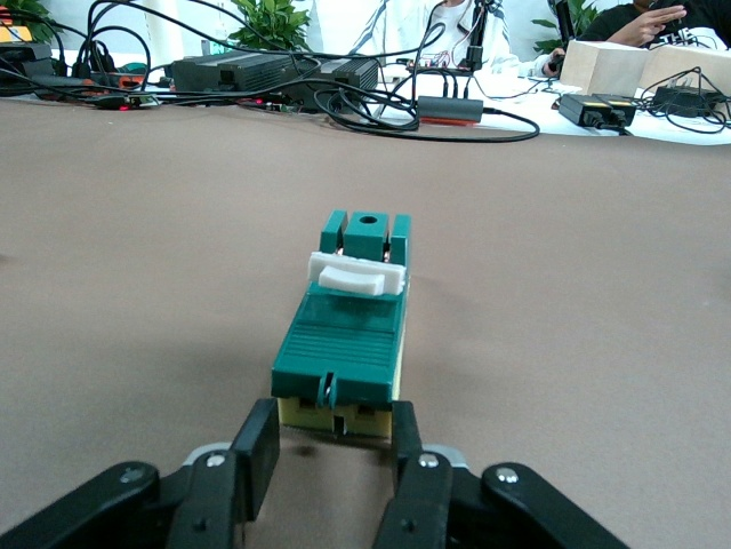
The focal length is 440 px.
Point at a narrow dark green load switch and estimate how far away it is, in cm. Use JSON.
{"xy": [336, 372], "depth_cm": 15.3}
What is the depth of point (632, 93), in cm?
85.1
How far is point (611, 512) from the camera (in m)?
0.142
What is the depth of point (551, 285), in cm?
26.0
